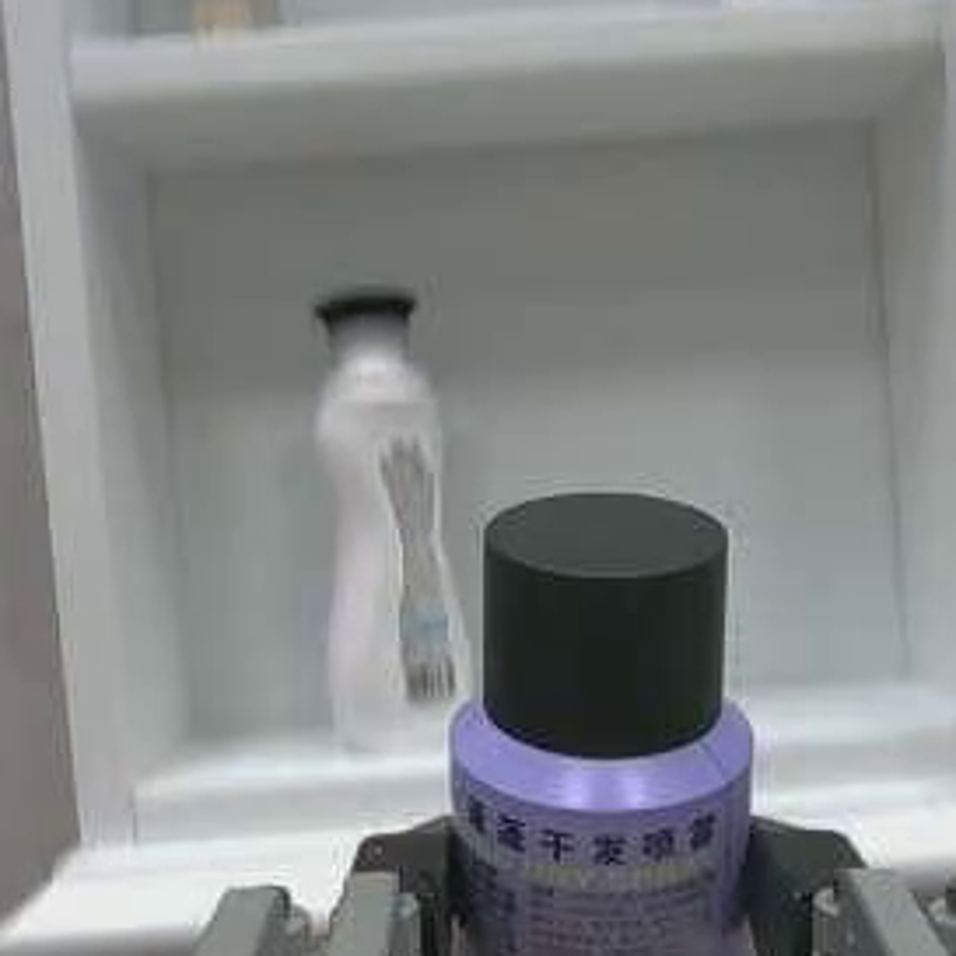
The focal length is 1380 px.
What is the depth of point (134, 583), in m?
0.429
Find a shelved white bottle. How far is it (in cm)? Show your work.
Location: (379, 527)
Endpoints: (374, 290), (397, 717)
Size in the image = √((397 − 374)² + (717 − 290)²) = 428 px
Physical size ≈ 13.4 cm
Distance = focal length × physical size / size in the image = 1380 × 13.4 / 428 = 43.2 cm
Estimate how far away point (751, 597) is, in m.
0.510
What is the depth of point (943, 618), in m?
0.447
